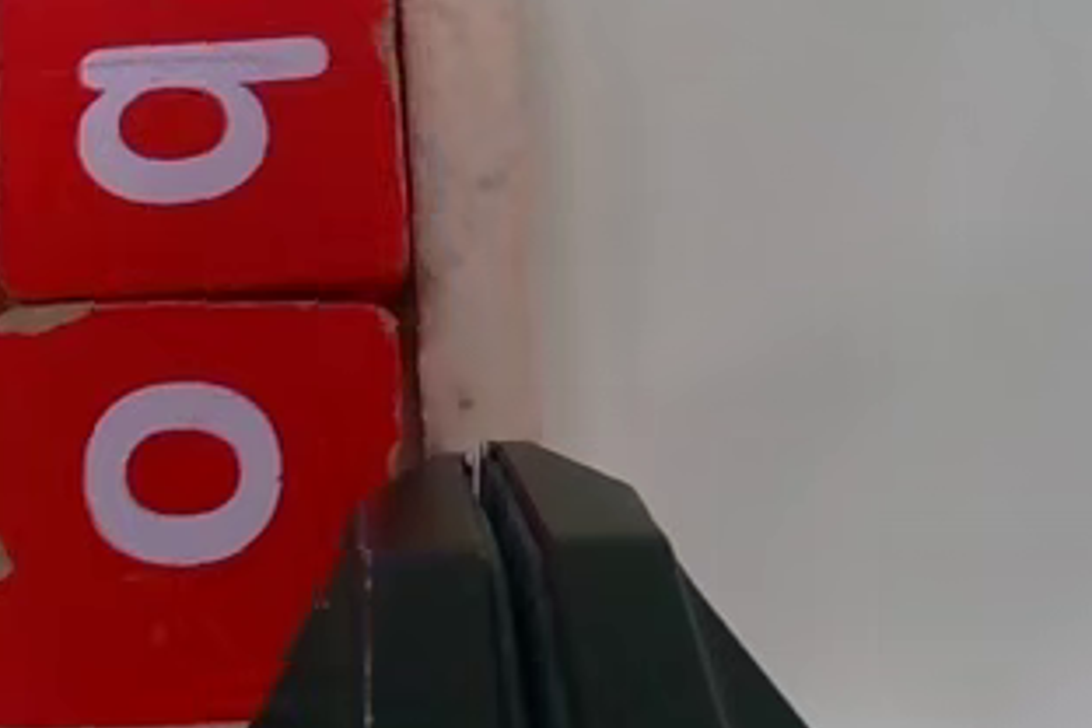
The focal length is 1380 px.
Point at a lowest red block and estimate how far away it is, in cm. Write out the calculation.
Location: (176, 453)
Endpoints: (187, 306), (187, 722)
Size in the image = 722 − 306 = 416 px
Real size ≈ 3.0 cm
Distance = focal length × real size ÷ size in the image = 1380 × 3.0 ÷ 416 = 10.0 cm
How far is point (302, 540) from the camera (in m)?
0.099
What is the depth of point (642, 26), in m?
0.119
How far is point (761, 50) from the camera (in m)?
0.118
